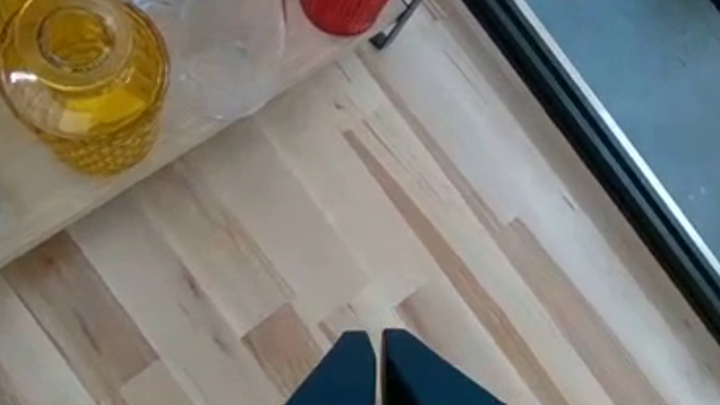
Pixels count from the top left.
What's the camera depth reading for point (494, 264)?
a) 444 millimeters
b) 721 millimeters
a
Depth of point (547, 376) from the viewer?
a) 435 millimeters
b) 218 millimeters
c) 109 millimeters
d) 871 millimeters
a
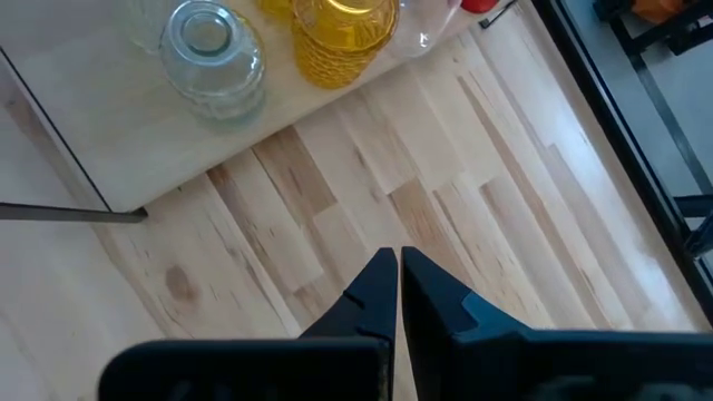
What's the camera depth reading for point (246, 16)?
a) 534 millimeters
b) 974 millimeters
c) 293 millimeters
c
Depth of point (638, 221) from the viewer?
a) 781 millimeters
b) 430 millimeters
b
